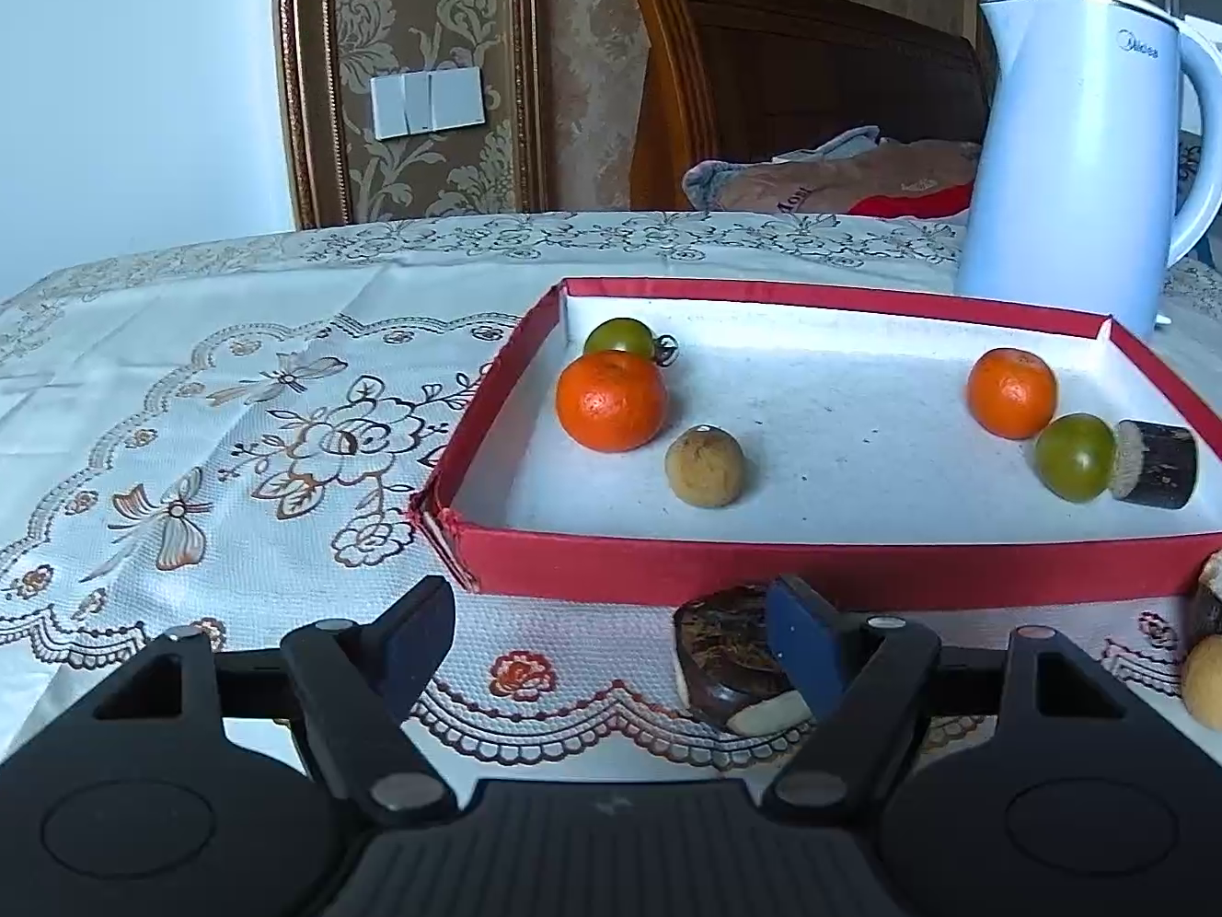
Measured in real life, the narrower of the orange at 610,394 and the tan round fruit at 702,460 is the tan round fruit.
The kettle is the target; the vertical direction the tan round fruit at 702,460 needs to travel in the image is up.
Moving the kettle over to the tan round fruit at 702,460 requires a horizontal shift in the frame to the left.
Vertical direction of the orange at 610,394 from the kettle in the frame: down
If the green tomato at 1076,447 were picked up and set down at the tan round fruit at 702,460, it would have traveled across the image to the left.
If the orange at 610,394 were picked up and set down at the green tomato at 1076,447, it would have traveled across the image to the right.
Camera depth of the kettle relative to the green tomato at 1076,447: farther.
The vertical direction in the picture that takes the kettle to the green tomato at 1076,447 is down.
